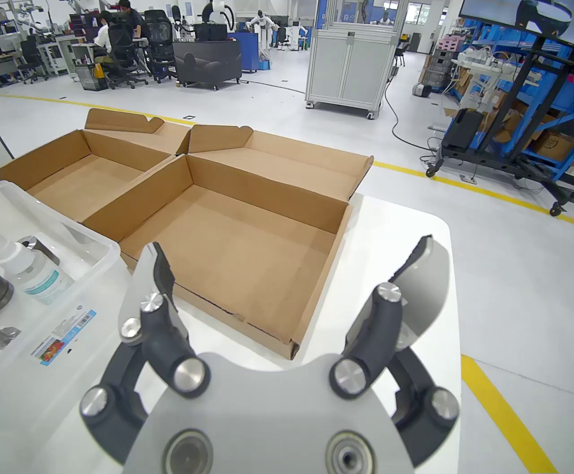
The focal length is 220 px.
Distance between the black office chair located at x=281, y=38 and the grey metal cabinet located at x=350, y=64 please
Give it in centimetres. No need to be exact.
581 centimetres.

